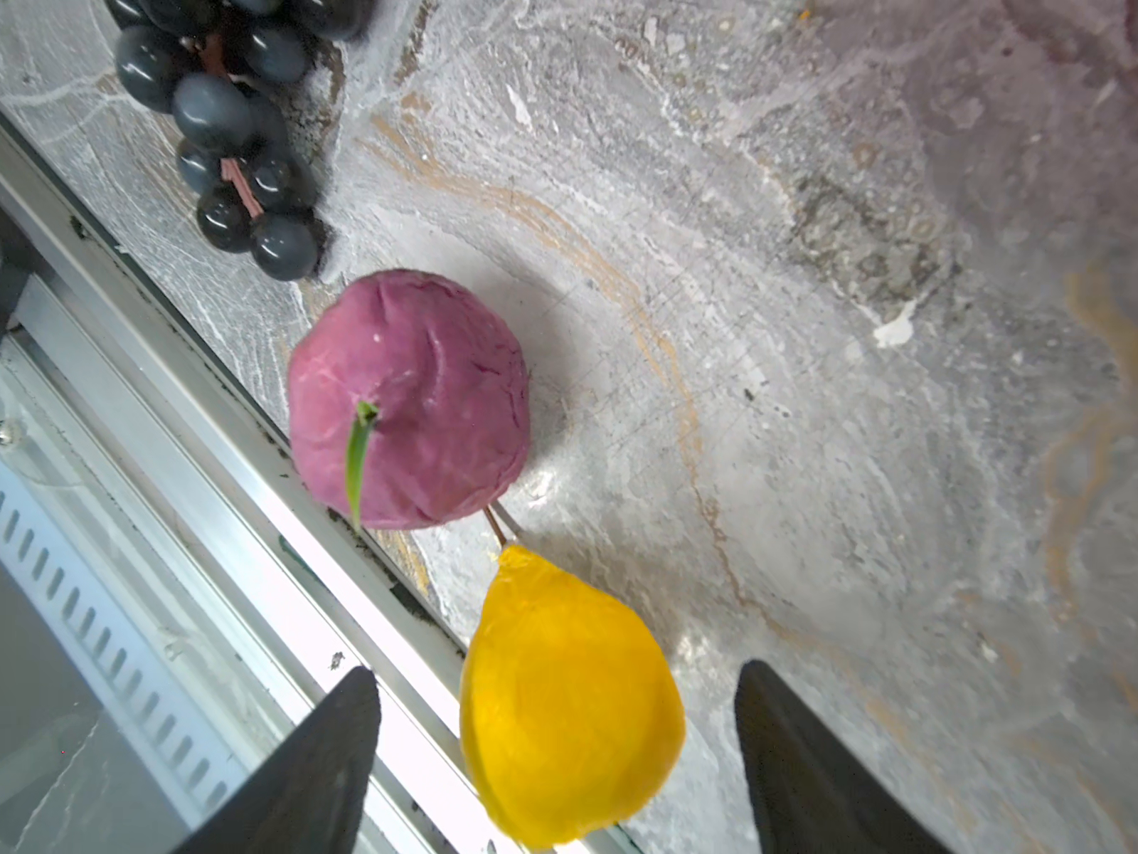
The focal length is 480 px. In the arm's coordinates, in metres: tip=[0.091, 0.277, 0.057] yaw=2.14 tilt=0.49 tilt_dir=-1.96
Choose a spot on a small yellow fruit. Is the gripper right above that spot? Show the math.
Small yellow fruit: pixel (564, 766)
Going straight down, the gripper lands at: (597, 592)
Error right in the image ~ 0.004 m
Error up in the image ~ -0.013 m
Image right, in the arm's axes = (cos(yaw), sin(yaw)) = (cos(2.14), sin(2.14)) = (-0.539, 0.842)
Image up, in the arm's axes = (-sin(yaw), cos(yaw)) = (-0.842, -0.539)
Move = error right * image right + error up * image up = 0.004 * (-0.539, 0.842) + (-0.013) * (-0.842, -0.539) = (0.009, 0.010) m
New position = tip + move = (0.091, 0.277) + (0.009, 0.010) = (0.100, 0.287) m
Length of the move = sqrt(0.009**2 + 0.010**2) = 0.013 m
Lined up (within 0.02 m)? 0.013 < 0.02, so yes
